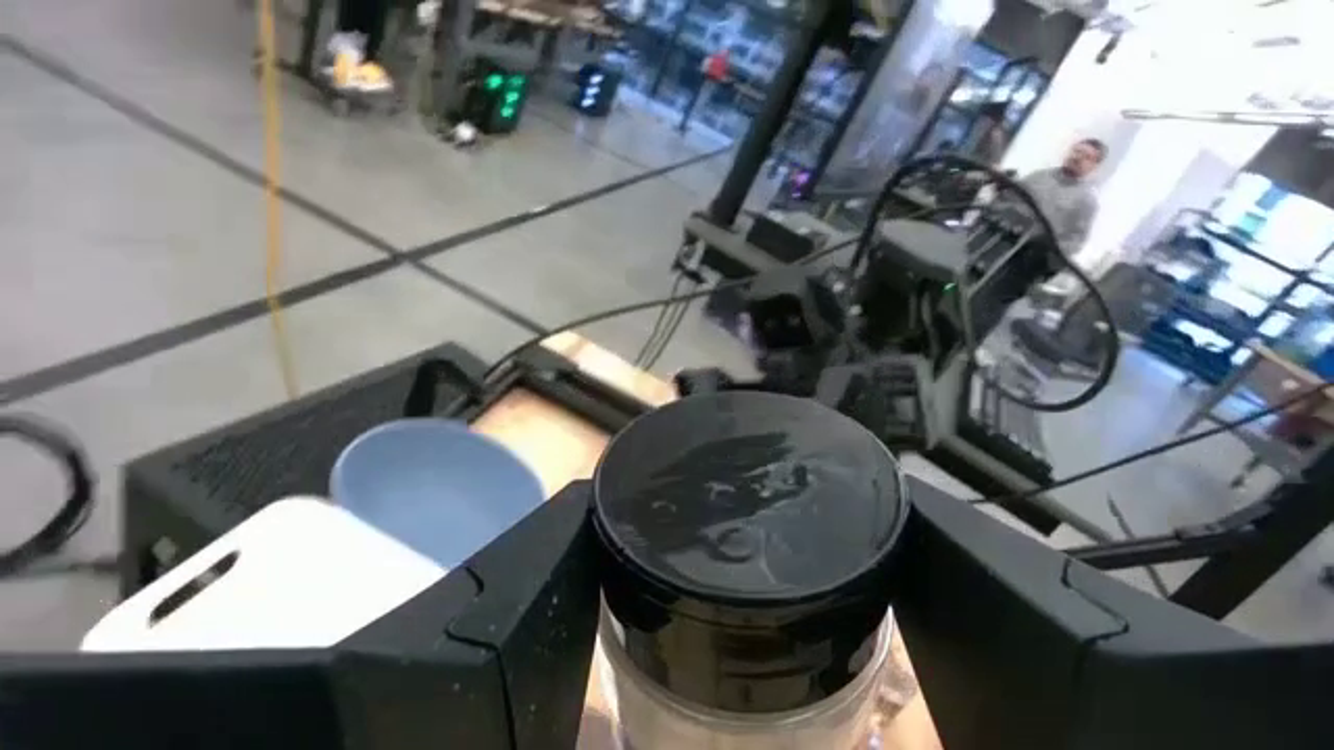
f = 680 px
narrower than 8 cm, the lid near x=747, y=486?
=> Yes
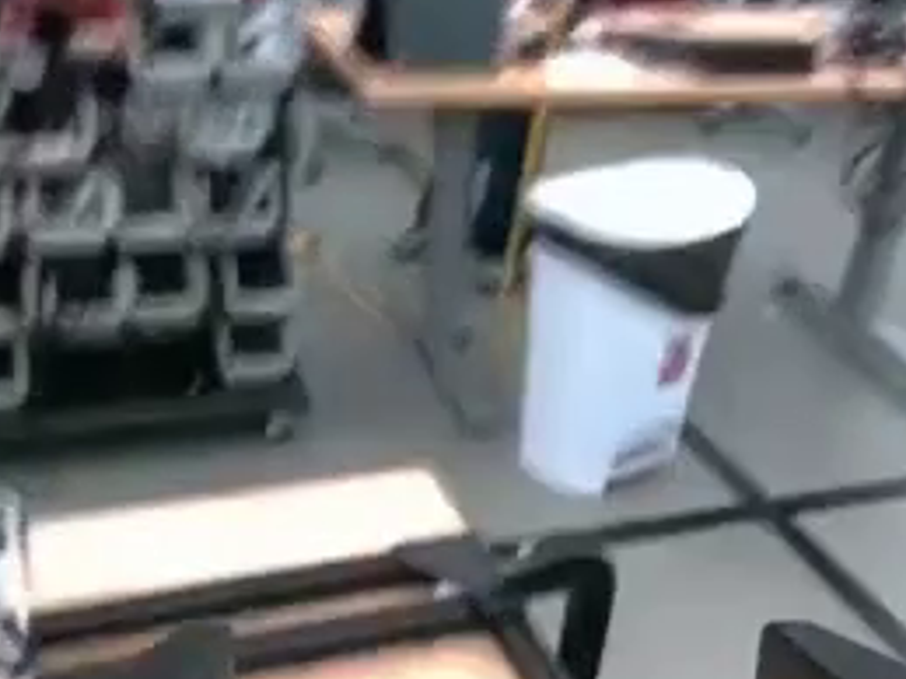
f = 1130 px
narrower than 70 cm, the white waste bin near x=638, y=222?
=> Yes
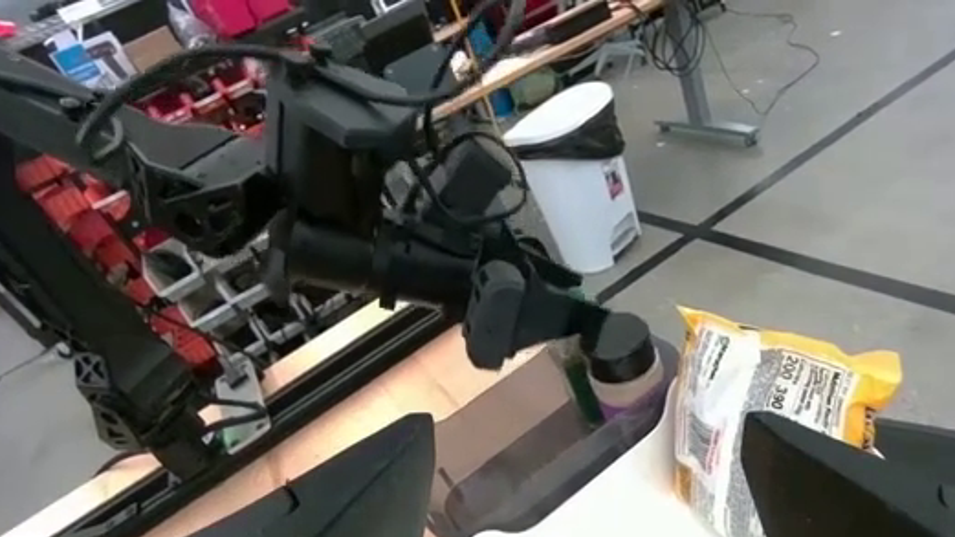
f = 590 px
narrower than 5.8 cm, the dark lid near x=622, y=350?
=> Yes
